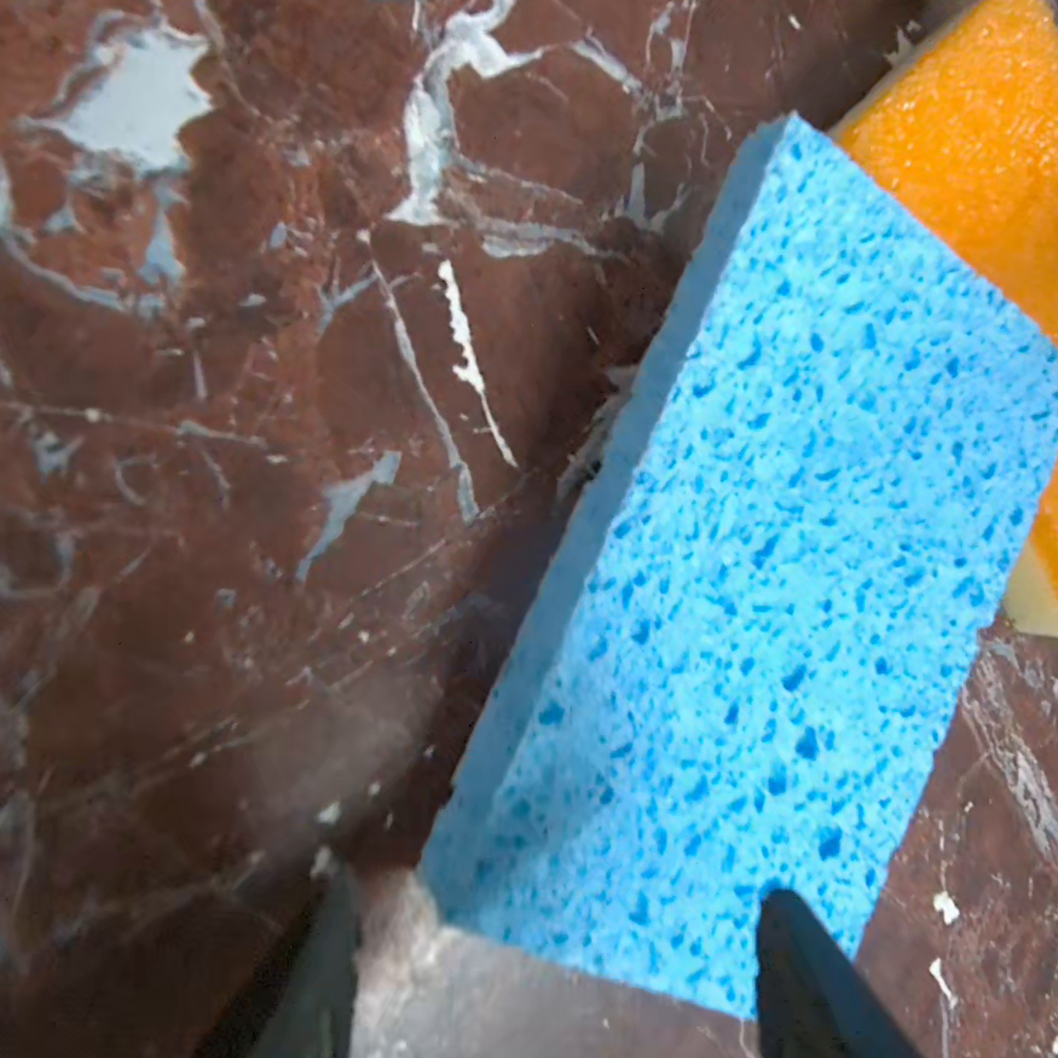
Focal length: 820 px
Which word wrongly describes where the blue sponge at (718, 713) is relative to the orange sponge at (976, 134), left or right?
Right
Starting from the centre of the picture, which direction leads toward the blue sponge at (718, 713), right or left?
Right
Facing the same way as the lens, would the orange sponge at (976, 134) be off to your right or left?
Right
